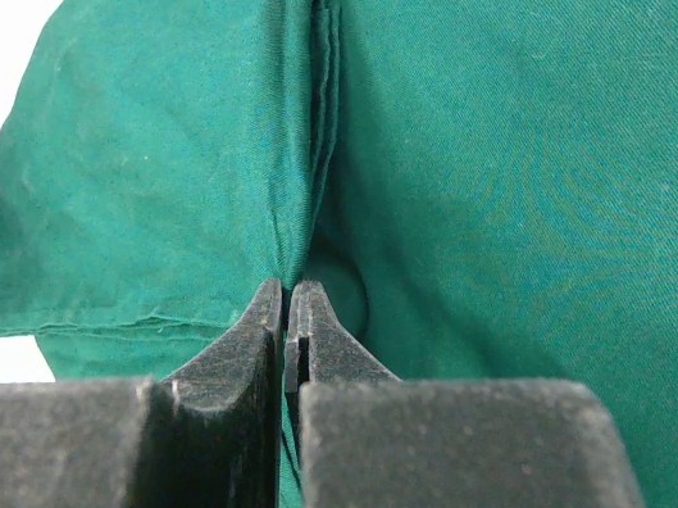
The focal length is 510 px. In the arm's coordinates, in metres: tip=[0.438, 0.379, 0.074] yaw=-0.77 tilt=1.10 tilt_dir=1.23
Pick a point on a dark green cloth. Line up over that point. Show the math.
Dark green cloth: pixel (508, 80)
Going straight down, the gripper lands at: (380, 281)
Gap right in the image ≈ 0.050 m
Gap up in the image ≈ 0.064 m
Image right, in the arm's axes = (cos(yaw), sin(yaw)) = (cos(-0.77), sin(-0.77)) = (0.718, -0.696)
Image up, in the arm's axes = (-sin(yaw), cos(yaw)) = (0.696, 0.718)
Move = gap right * image right + gap up * image up = 0.050 * (0.718, -0.696) + 0.064 * (0.696, 0.718) = (0.080, 0.011) m
Goal = tip + move = (0.438, 0.379) + (0.080, 0.011) = (0.518, 0.390) m
Distance to move = sqrt(0.080^2 + 0.011^2) = 0.081 m
Lined up before the move (within 0.02 m)? 0.081 >= 0.02, so no
